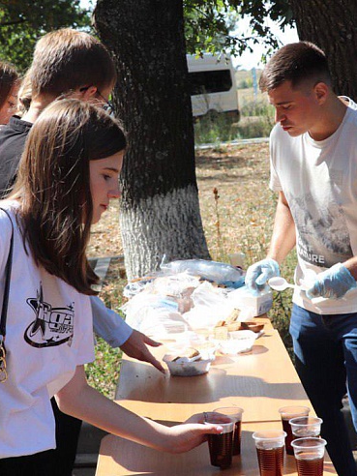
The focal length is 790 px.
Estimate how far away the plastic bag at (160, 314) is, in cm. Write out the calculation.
Opposite edges: (125, 321), (186, 321)
True span: about 27.5 cm
Span in the image = 186 - 125 = 61 px
Depth = focal length * true span / span in the image = 790 * 27.5 / 61 = 356.1 cm
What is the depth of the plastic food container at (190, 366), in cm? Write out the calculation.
Opposite edges: (164, 362), (213, 359)
True span: about 17.8 cm
Span in the image = sqrt((213 - 164)^2 + (362 - 359)^2) = 49 px
Depth = focal length * true span / span in the image = 790 * 17.8 / 49 = 287.0 cm
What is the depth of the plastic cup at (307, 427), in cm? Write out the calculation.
Opposite edges: (289, 425), (322, 423)
True span: about 8.6 cm
Span in the image = sqrt((322 - 289)^2 + (425 - 423)^2) = 33 px
Depth = focal length * true span / span in the image = 790 * 8.6 / 33 = 205.9 cm
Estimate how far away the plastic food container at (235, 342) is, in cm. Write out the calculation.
Opposite edges: (217, 344), (256, 339)
True span: about 15.7 cm
Span in the image = sqrt((256 - 217)^2 + (344 - 339)^2) = 39 px
Depth = focal length * true span / span in the image = 790 * 15.7 / 39 = 318.0 cm
